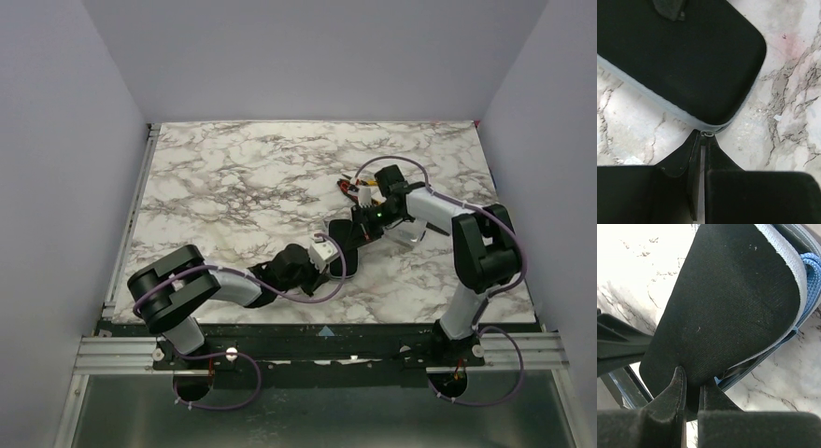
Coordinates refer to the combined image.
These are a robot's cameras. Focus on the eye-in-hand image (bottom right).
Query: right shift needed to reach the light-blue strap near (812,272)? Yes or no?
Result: Yes
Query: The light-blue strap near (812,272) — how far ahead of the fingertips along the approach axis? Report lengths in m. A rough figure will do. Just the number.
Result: 0.01
